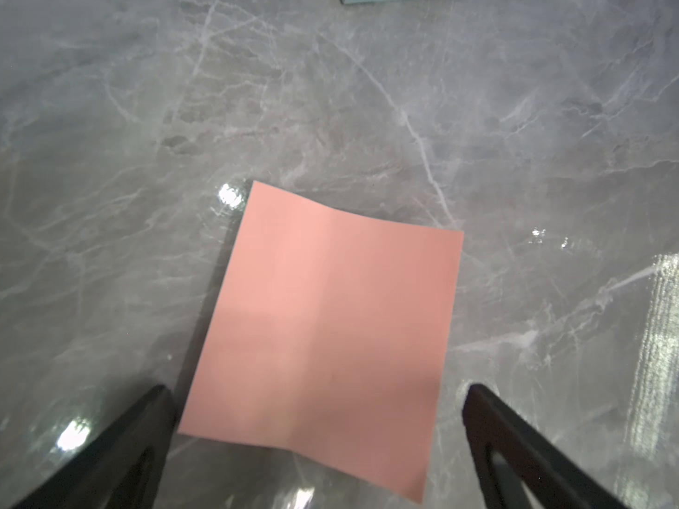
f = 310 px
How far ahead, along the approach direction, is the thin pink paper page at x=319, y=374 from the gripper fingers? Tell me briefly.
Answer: Something like 1.2 centimetres.
